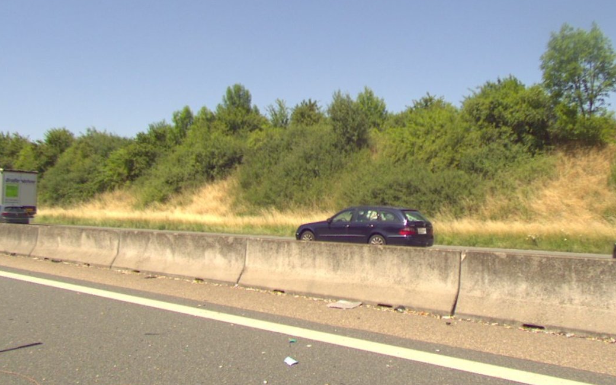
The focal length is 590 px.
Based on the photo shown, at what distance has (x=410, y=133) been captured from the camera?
36831 millimetres

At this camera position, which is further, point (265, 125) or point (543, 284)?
point (265, 125)

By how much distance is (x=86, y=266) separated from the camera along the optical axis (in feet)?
43.0

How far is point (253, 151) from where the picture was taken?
1851 inches

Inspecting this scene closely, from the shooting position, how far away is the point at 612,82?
3212cm

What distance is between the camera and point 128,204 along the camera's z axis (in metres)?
53.3

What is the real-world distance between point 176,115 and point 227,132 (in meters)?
10.9

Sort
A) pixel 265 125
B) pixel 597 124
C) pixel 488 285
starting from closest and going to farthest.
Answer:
1. pixel 488 285
2. pixel 597 124
3. pixel 265 125

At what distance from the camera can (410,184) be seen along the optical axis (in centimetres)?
3193

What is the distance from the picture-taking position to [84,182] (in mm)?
59500

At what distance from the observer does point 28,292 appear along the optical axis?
9438 millimetres

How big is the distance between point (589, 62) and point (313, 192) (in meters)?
17.4

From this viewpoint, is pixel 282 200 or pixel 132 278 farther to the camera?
pixel 282 200

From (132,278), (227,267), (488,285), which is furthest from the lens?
(132,278)

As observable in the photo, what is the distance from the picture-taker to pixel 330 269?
8709mm

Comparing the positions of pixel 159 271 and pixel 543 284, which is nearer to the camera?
pixel 543 284

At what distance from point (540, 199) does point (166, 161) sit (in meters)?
34.5

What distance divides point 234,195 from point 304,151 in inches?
301

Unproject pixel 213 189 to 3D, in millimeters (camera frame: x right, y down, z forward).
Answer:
(-7682, -283, 48531)

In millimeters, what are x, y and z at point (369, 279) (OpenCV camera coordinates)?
(863, 1181, 8229)

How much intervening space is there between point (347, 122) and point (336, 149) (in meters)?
2.10

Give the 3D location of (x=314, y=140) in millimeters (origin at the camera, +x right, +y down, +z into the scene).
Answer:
(493, -3526, 41511)

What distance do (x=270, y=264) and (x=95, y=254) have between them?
5.51 m
